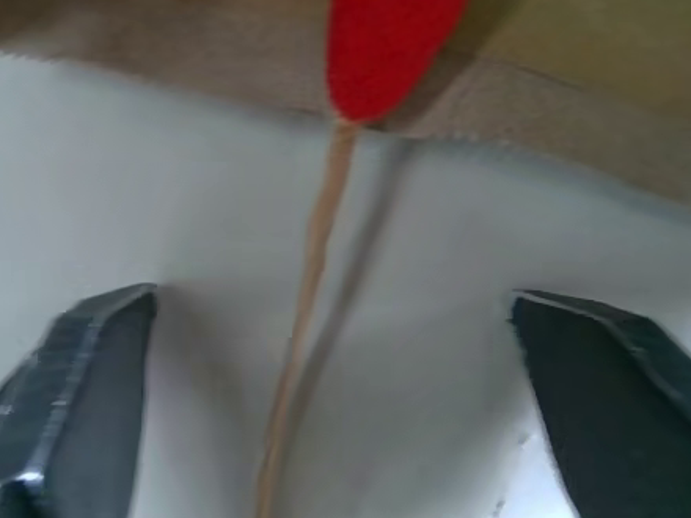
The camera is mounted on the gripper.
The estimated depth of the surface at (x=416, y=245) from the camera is 10.9 cm.
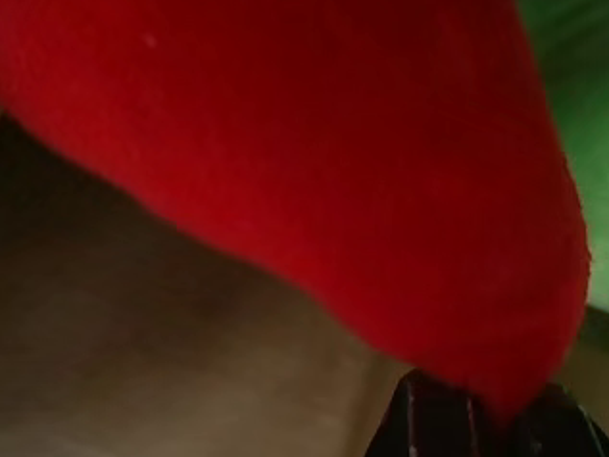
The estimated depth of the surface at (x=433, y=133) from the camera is 7.3 cm.
